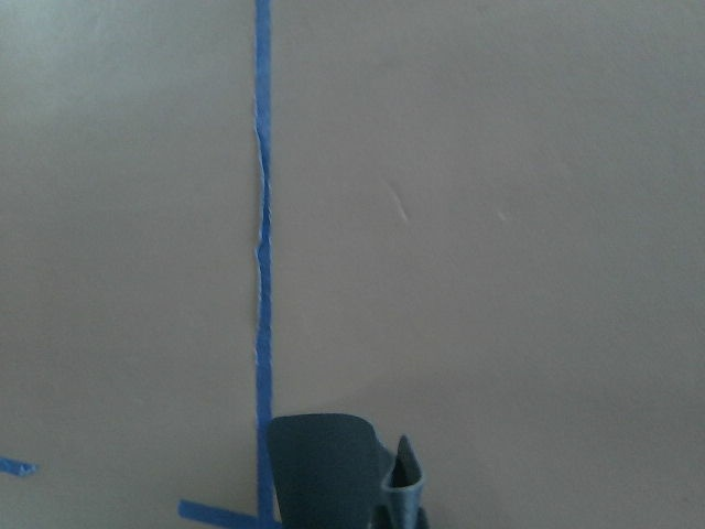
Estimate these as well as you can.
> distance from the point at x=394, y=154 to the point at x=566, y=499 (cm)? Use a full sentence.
The point at x=394, y=154 and the point at x=566, y=499 are 16.5 centimeters apart.
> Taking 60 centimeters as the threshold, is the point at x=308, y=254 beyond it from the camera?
nope
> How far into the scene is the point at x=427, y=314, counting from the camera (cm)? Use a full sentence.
The camera is separated from the point at x=427, y=314 by 23.1 centimeters.
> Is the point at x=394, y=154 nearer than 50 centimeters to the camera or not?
yep
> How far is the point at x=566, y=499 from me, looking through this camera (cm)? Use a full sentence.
The z-distance from the camera to the point at x=566, y=499 is 20.8 centimeters.
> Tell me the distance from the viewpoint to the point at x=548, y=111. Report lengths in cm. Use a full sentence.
The point at x=548, y=111 sits 21.2 centimeters from the camera.
